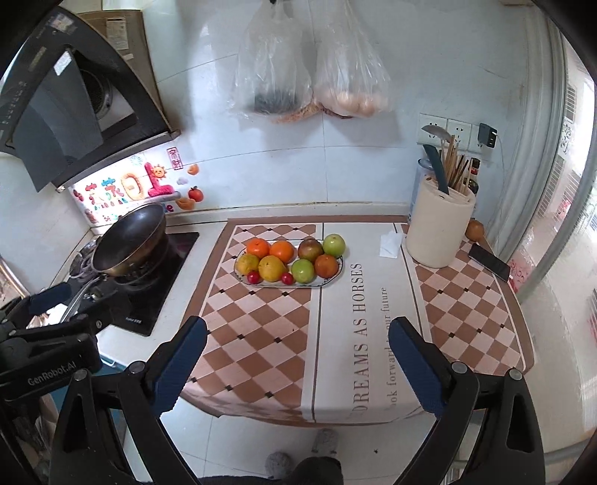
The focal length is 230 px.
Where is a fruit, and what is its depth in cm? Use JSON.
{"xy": [334, 246], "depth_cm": 53.3}
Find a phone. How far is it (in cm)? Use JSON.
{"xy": [477, 253], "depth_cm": 53.6}
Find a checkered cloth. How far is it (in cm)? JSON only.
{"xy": [249, 371], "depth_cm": 41.3}
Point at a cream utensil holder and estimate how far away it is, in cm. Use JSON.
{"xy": [440, 219], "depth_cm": 45.0}
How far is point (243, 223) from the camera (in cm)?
76.3
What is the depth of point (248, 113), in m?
0.427
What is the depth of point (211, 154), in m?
0.618
